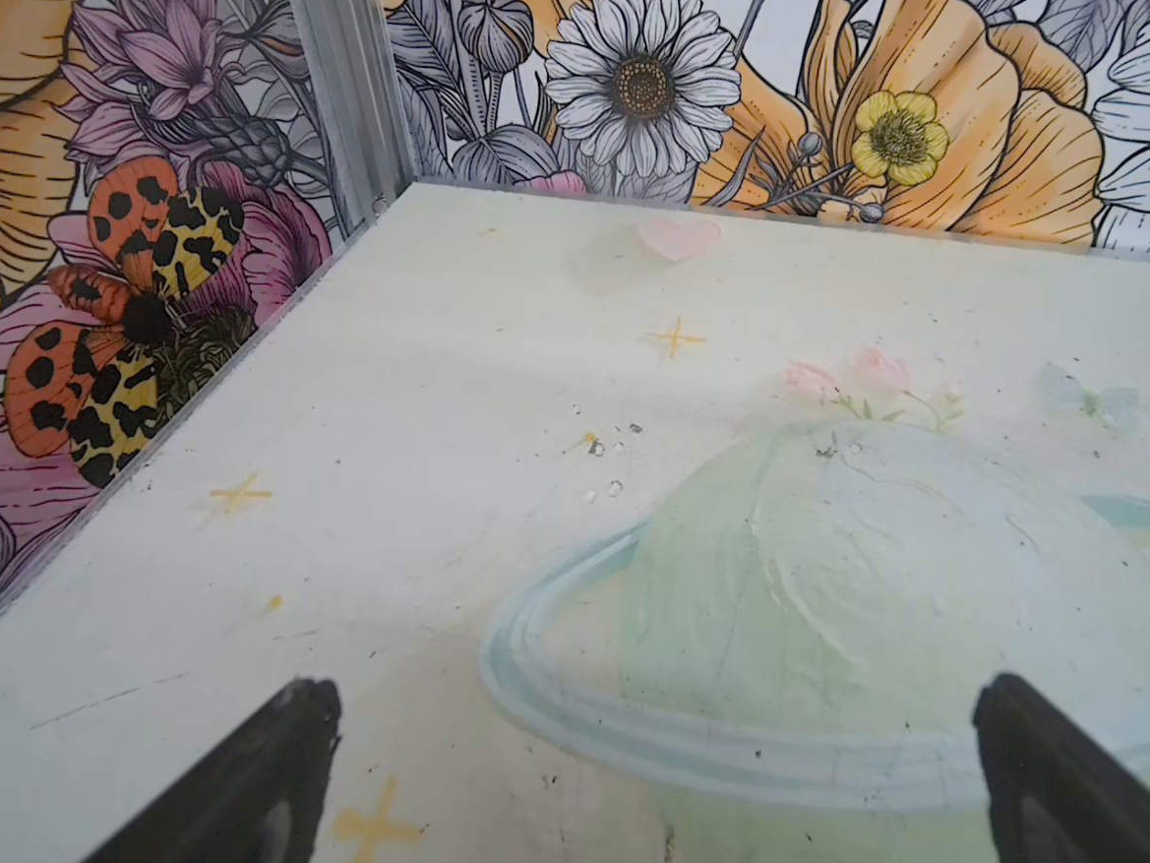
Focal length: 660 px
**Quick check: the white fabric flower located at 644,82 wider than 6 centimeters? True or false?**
True.

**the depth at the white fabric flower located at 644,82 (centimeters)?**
43.8

